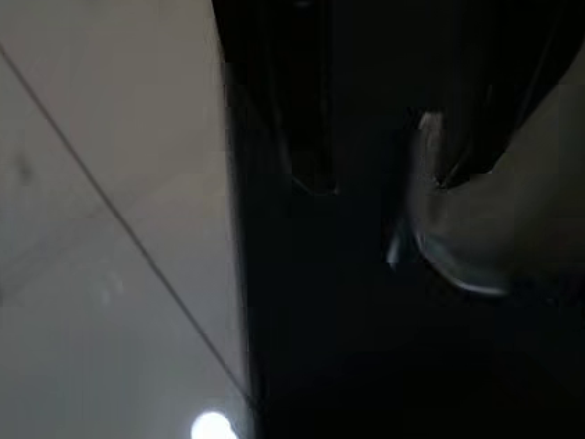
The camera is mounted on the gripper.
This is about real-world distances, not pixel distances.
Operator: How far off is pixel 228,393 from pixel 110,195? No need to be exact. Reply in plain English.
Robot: Between pixel 110,195 and pixel 228,393, the distance is 29 cm.
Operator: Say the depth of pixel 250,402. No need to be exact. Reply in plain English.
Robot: As far as I can tell, pixel 250,402 is 62 cm from the camera.
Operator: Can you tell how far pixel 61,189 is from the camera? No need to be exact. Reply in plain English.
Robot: The range from the camera to pixel 61,189 is 71 cm.
